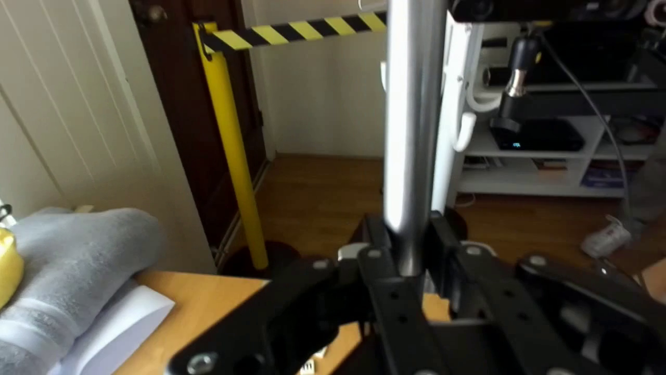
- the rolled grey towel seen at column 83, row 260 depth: 575 mm
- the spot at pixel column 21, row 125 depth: 735 mm
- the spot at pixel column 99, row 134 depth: 921 mm
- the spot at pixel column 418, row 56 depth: 121 mm
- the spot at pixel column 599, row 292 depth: 104 mm
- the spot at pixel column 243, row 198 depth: 1304 mm
